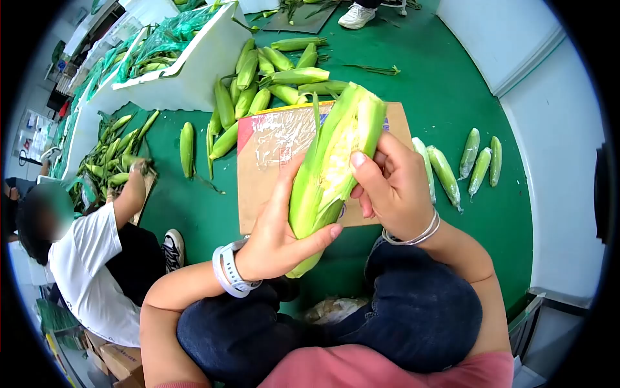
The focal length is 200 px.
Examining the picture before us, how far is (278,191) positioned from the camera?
19.1 centimetres

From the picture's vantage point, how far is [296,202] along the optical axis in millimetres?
191

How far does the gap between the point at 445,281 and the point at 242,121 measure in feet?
1.743

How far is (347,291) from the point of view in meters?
0.578

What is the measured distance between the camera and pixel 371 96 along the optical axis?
14.5 cm

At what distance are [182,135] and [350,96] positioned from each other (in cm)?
74.9

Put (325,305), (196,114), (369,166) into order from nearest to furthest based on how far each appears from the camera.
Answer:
(369,166) → (325,305) → (196,114)

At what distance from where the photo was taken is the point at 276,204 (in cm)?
19.0

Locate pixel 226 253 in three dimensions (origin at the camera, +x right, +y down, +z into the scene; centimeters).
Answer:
(-9.3, 6.8, 20.6)

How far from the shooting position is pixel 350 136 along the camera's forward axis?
16.0 centimetres

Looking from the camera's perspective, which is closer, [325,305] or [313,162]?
[313,162]

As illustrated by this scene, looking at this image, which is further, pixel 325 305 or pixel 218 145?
pixel 218 145

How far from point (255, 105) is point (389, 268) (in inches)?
25.72

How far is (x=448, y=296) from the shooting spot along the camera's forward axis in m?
0.150

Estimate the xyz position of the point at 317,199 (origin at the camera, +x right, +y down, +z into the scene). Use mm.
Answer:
(9, 5, 177)

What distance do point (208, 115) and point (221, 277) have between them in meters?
0.740

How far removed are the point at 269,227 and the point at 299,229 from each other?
1.17 inches

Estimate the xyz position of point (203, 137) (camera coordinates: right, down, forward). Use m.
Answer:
(-0.424, -0.229, 0.705)

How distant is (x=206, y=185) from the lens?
26.71 inches

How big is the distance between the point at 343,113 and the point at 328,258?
511 mm

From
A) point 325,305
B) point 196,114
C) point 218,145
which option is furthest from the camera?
point 196,114

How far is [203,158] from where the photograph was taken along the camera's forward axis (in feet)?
2.273
